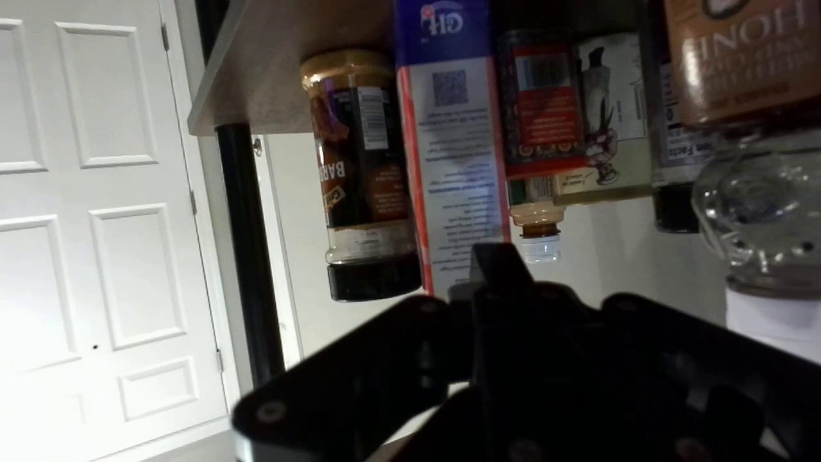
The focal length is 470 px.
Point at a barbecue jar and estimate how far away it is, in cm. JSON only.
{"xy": [362, 173], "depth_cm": 25.8}
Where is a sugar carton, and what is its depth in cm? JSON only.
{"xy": [455, 161], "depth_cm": 19.3}
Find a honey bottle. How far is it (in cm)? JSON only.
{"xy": [762, 192], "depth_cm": 12.7}
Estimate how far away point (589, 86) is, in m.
0.283
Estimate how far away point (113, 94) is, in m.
2.010
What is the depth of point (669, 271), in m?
0.473
